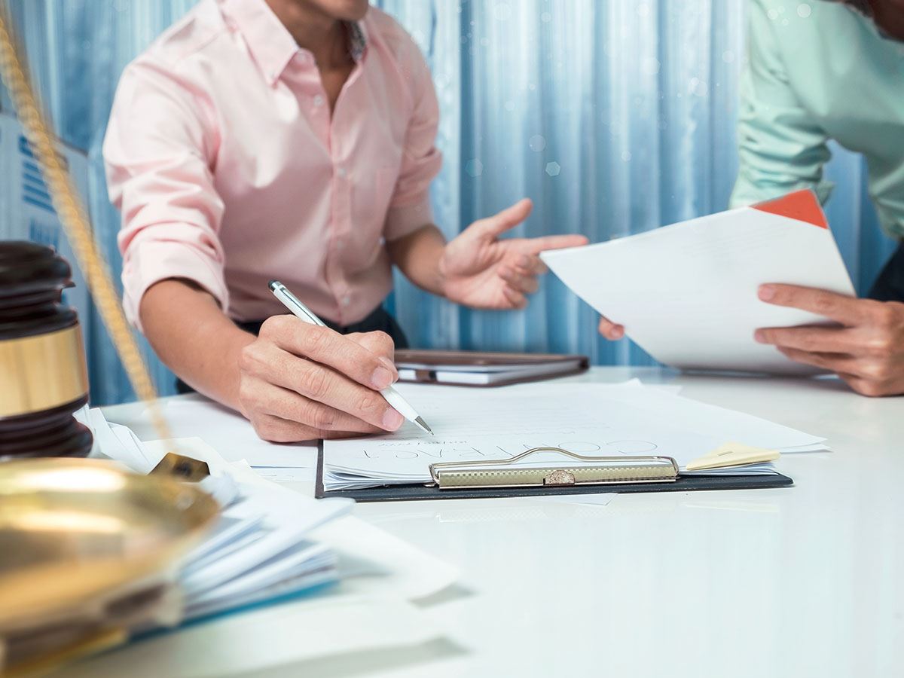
Operator: How much further from the lens than point <203, 572> is the white pen @ <316, 320>?
(1) 22 cm
(2) 10 cm
Robot: (1)
Operator: Guess how far the clipboard @ <548, 480> is from the lens.
(1) 108 cm
(2) 77 cm
(3) 55 cm
Robot: (3)
Operator: Tell me the distance from the camera to the metal clip on clipboard @ <553, 471>.
(1) 197 cm
(2) 55 cm
(3) 104 cm
Robot: (2)
Operator: Does point <162, 249> fall at a range of less than 43 cm from the camera?
(1) No
(2) Yes
Robot: (1)
Operator: Can you tell if point <312, 368> is more than 100 cm away from the camera?
(1) Yes
(2) No
Robot: (2)
Operator: What depth does the camera see point <411, 377> at?
(1) 17 cm
(2) 29 cm
(3) 82 cm
(4) 49 cm
Robot: (3)
